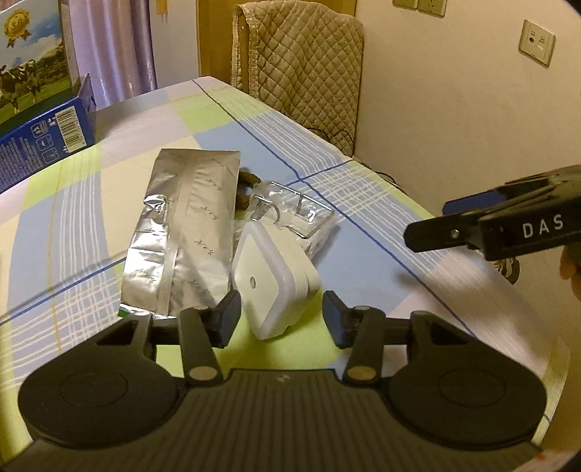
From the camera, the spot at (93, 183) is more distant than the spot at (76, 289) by 10.0 centimeters.
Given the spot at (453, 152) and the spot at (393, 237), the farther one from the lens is the spot at (453, 152).
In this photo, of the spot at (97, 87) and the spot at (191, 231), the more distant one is the spot at (97, 87).
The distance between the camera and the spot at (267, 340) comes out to 18.1 centimeters.
